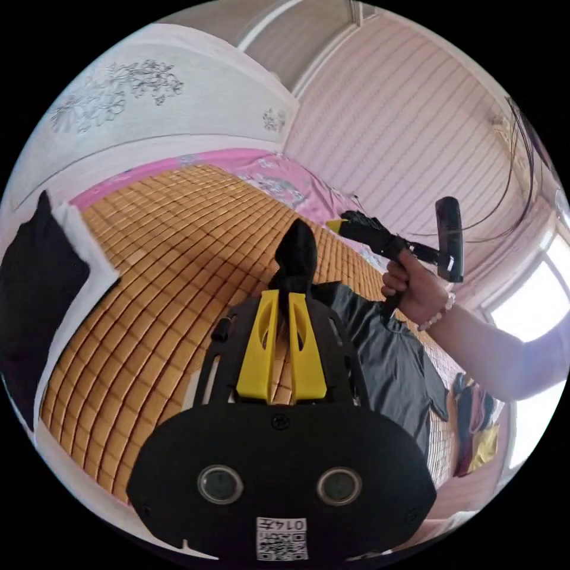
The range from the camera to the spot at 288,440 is 4.0 cm.
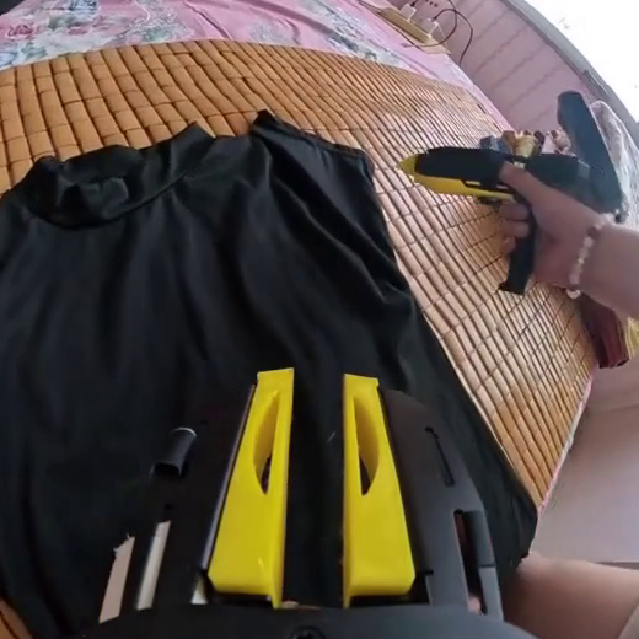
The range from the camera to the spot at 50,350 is 21.3 cm.
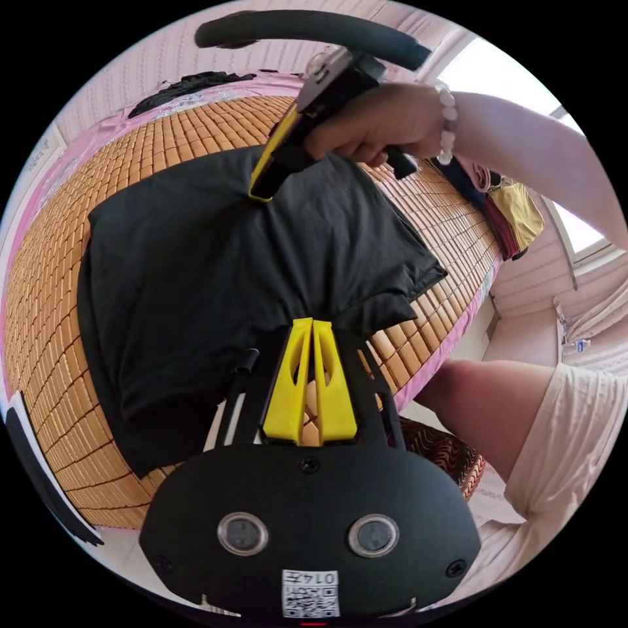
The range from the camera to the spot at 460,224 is 38.3 cm.
